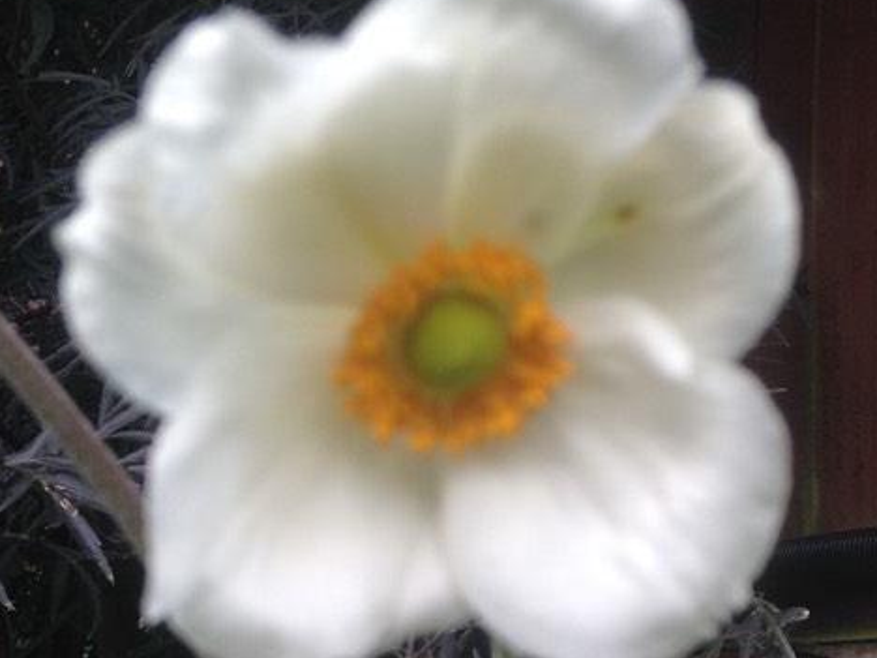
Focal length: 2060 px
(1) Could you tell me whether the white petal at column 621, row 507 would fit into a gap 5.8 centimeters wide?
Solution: Yes
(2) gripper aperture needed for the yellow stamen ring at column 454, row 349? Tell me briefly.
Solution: Something like 2.6 centimeters.
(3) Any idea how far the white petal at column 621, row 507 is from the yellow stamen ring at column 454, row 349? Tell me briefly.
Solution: ~2.7 centimeters
